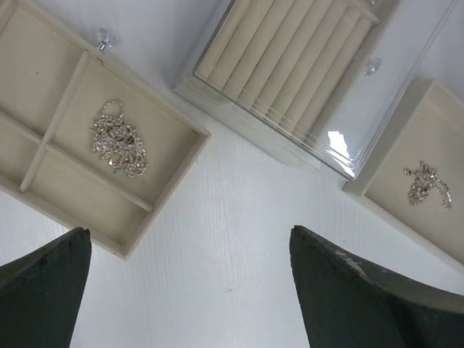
Sweeping your gaze from the left side of the picture, which of the jewelry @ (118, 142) or the ridged beige insert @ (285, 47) would you notice earlier?
the jewelry
Suppose the ridged beige insert is dragged straight away from the jewelry. Which way does it move in the camera's view, right or left?
right
If the picture were flipped upside down, would the ridged beige insert be above the jewelry?
no
